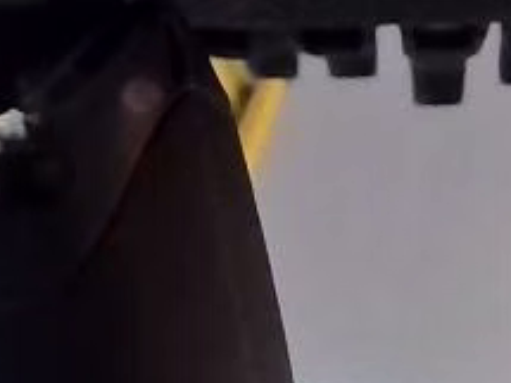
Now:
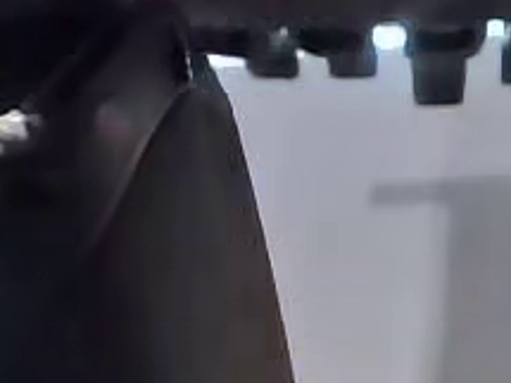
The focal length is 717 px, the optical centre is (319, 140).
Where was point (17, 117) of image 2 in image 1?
on the gripper
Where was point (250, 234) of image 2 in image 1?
on the gripper
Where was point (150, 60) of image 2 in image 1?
on the gripper
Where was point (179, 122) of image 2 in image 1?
on the gripper
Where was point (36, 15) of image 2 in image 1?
on the gripper
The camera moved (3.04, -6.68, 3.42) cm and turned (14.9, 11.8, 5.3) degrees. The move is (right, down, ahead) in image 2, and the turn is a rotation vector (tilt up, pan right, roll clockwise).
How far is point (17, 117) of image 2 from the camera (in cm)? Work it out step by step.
In image 1: it moves with the camera, so can't triangulate
Estimated depth ≈ 5.2 cm
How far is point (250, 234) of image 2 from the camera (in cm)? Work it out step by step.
In image 1: it moves with the camera, so can't triangulate
Estimated depth ≈ 8.7 cm
